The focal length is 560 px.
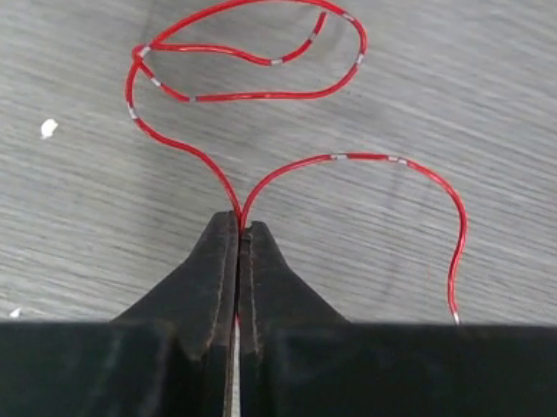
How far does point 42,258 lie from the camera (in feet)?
0.54

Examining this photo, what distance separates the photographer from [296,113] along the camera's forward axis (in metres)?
0.16

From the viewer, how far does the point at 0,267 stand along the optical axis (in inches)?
6.48

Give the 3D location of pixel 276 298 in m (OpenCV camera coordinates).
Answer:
(0.000, 0.014, 0.092)

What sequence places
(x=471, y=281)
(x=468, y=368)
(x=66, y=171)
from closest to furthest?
1. (x=468, y=368)
2. (x=66, y=171)
3. (x=471, y=281)

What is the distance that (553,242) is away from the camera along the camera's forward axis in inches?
7.28

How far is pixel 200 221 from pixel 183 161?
0.02 meters

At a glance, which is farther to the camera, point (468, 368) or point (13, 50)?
point (13, 50)

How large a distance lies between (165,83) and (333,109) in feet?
0.15

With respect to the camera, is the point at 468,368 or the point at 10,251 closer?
the point at 468,368

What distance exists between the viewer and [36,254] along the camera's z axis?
16.4cm

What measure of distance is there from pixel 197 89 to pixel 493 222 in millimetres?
100

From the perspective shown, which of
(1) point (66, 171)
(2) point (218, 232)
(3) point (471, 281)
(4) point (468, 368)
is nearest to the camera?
(4) point (468, 368)

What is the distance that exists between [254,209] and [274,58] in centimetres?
4.5

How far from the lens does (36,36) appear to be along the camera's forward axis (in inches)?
5.45

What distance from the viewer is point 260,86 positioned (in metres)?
0.15

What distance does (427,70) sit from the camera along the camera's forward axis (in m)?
0.16

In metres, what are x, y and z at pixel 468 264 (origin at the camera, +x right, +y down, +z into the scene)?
(0.061, 0.018, 0.185)

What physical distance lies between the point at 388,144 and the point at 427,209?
2.6cm

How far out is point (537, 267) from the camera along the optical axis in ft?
0.62

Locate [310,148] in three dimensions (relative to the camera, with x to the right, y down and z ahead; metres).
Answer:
(0.009, -0.017, 0.161)

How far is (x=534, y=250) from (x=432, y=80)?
6.9 cm

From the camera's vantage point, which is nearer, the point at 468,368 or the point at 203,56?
the point at 468,368
